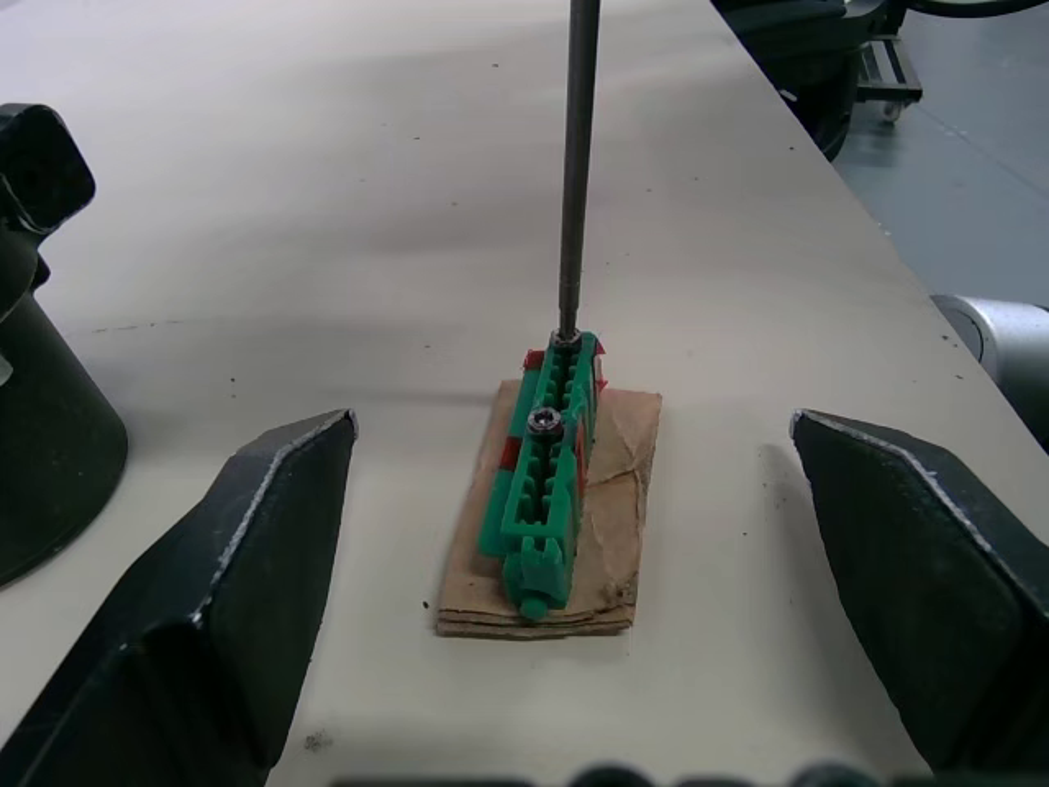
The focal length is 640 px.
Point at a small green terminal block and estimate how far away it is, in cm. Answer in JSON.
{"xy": [533, 515], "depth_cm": 8.5}
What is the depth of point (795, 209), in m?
0.153
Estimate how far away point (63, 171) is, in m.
0.079
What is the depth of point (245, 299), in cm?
13.9
